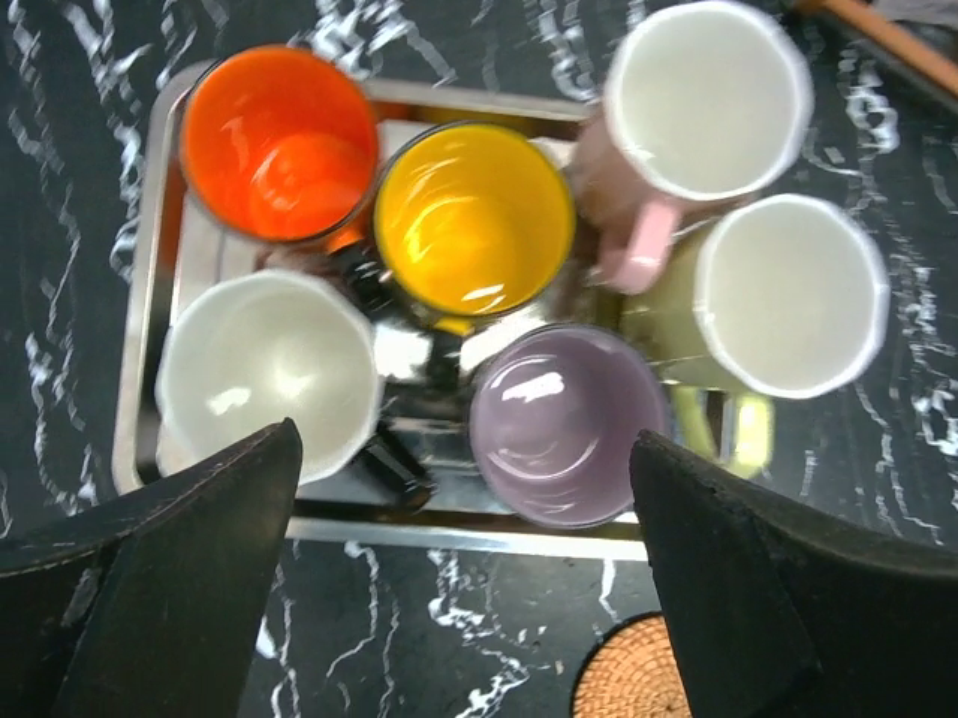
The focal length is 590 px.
Query: What lateral correction lines the TCP up with the rectangular steel tray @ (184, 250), in centimeters?
Result: left: 16.0 cm
Query: How far are the fingers' ends from the orange-brown coaster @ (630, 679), in centimeters?
Result: around 26.1 cm
Query: How far ahead of your fingertips is the rectangular steel tray, counting only the way the gripper faces, in centimeters?
Result: around 17.8 cm
